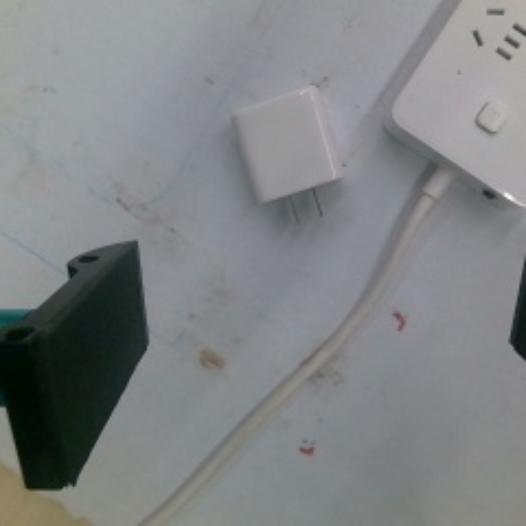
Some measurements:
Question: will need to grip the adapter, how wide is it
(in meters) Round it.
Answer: 0.04 metres

